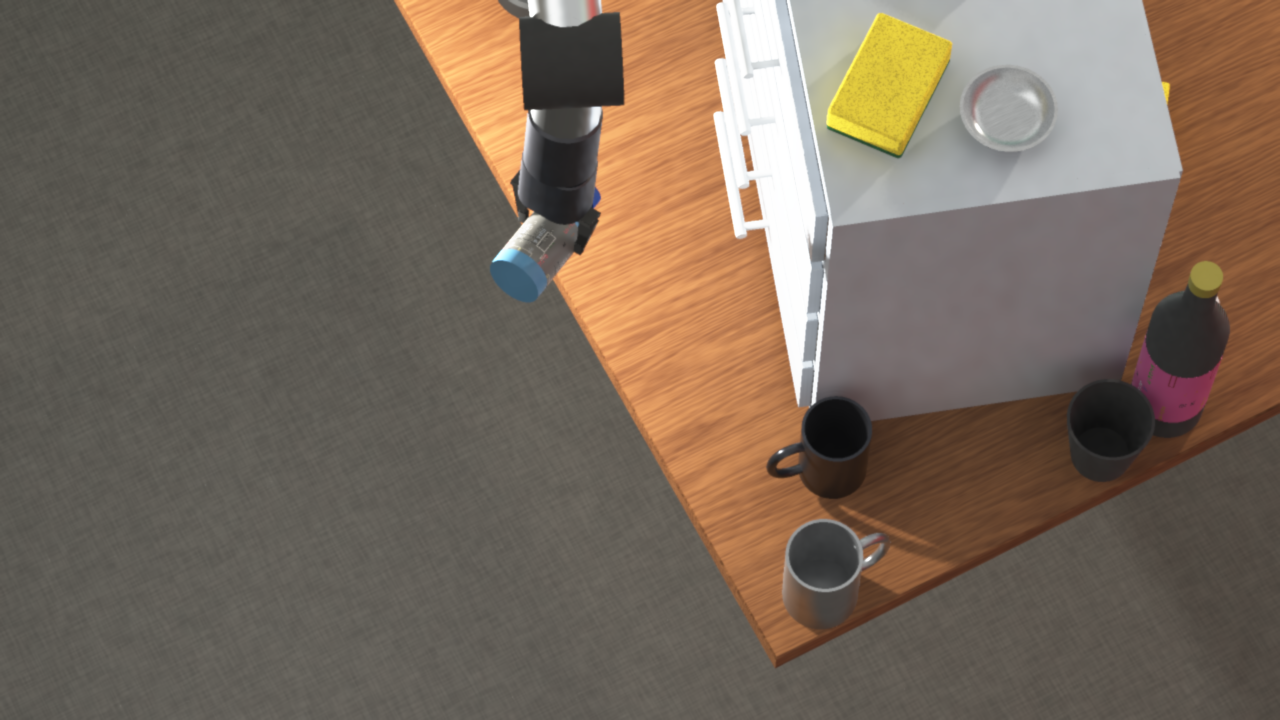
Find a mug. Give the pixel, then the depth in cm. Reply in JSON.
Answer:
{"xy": [826, 571], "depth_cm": 352.3}

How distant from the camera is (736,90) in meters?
3.410

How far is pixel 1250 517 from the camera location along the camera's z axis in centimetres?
449.2

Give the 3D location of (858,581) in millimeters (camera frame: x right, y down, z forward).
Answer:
(209, 212, 3441)

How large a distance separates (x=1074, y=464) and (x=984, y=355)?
166mm

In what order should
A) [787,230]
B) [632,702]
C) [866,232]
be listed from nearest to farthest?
1. [866,232]
2. [787,230]
3. [632,702]

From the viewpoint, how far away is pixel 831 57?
10.598 ft

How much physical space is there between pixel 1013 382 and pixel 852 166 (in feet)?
1.492

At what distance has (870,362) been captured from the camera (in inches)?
135.98

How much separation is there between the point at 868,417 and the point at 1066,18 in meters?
0.466

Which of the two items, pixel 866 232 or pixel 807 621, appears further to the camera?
pixel 807 621

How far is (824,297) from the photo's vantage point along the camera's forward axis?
3.307 metres

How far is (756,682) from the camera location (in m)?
4.409

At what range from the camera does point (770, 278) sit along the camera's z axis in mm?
3655

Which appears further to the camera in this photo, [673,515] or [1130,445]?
[673,515]

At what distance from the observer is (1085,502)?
3556 mm

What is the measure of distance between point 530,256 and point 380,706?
4.273 feet

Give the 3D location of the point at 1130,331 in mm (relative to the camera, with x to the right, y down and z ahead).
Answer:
(475, -28, 3482)

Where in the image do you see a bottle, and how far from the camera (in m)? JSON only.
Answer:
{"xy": [535, 256], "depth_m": 3.227}
